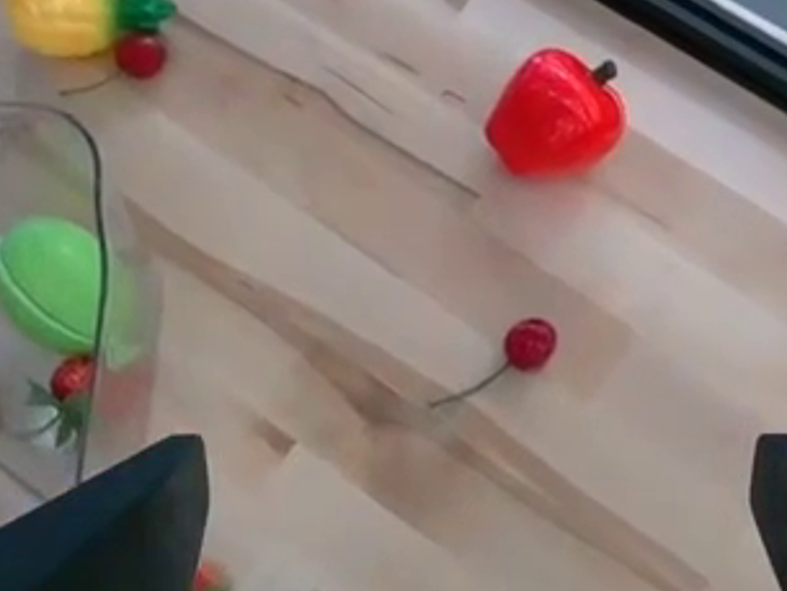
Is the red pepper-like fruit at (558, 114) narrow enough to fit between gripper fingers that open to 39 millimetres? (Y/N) N
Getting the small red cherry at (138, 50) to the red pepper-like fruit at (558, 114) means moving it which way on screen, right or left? right
